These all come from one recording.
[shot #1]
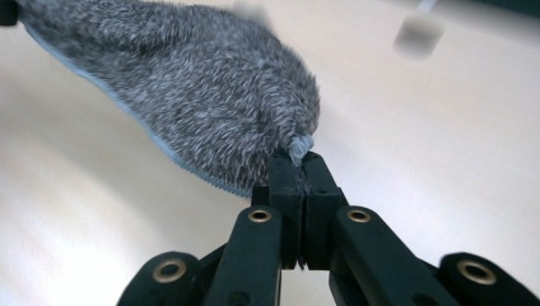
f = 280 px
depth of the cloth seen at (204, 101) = 14.7 centimetres
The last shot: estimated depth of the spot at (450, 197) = 24.5 centimetres
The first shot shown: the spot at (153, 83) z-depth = 16.5 centimetres
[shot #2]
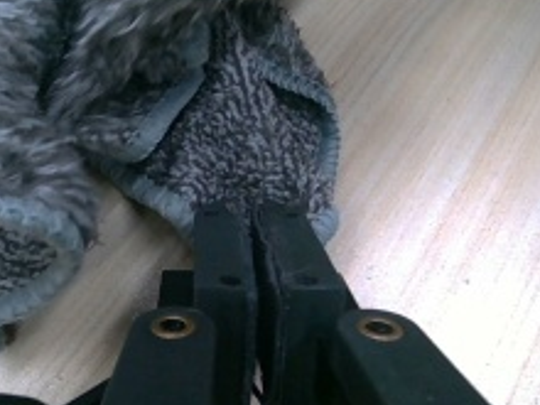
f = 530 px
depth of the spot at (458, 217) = 13.1 centimetres
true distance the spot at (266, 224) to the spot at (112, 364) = 4.3 centimetres
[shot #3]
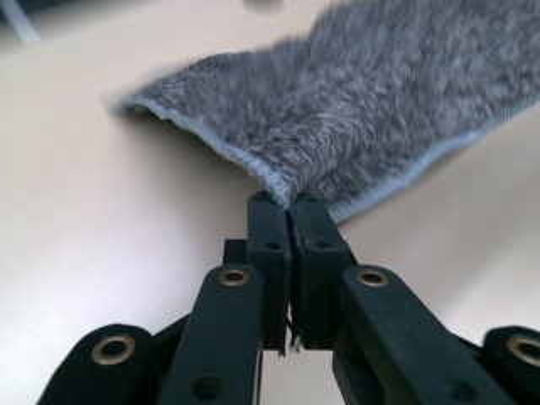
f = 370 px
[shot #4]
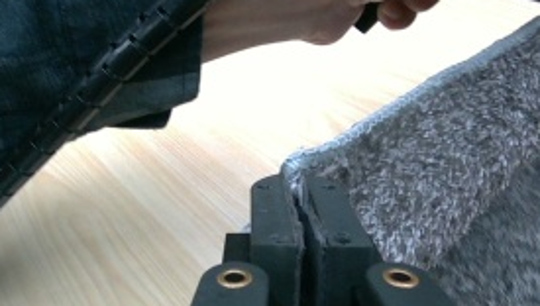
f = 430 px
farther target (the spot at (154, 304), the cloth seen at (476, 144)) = the spot at (154, 304)
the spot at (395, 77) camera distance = 37.3 centimetres
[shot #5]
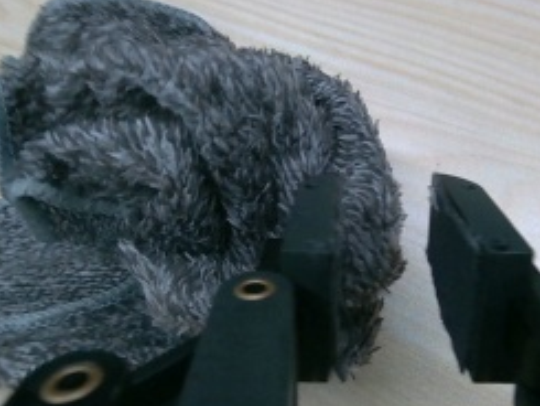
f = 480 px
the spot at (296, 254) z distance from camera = 7.3 centimetres
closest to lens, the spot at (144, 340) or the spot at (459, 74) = the spot at (144, 340)
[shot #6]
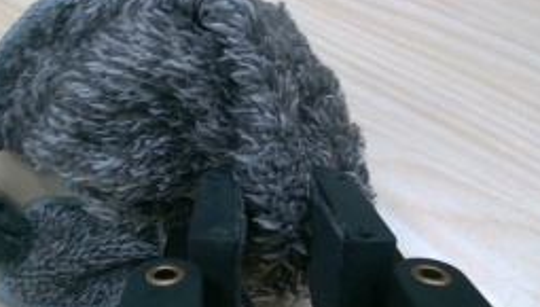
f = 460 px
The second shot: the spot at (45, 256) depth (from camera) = 9.2 centimetres
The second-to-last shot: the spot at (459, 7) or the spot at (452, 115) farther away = the spot at (459, 7)
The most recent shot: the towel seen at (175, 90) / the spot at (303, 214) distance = 3.8 centimetres
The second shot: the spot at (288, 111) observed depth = 11.1 centimetres
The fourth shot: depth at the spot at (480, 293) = 20.9 centimetres
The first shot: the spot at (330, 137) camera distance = 28.1 centimetres
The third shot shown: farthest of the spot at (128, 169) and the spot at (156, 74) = the spot at (156, 74)
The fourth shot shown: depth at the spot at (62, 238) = 23.2 centimetres
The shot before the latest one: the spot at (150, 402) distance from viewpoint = 6.6 centimetres
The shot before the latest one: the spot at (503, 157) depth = 17.3 centimetres
